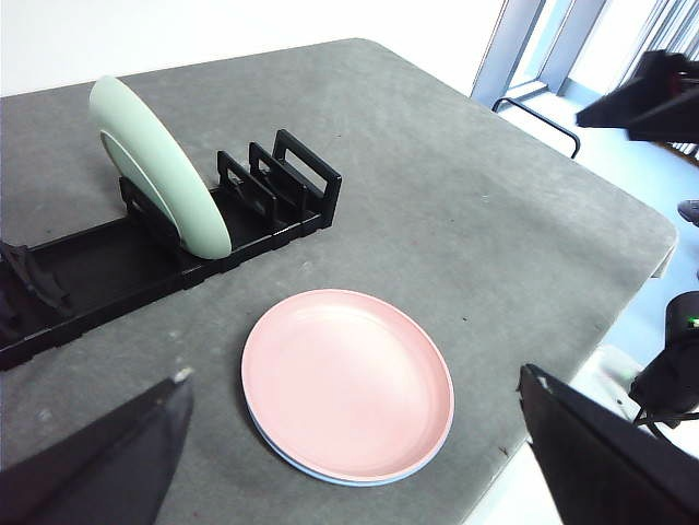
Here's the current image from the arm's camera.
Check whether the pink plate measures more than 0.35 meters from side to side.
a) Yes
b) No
b) No
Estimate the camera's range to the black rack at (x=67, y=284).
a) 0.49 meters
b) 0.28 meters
a) 0.49 meters
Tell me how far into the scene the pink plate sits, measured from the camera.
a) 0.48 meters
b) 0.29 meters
a) 0.48 meters
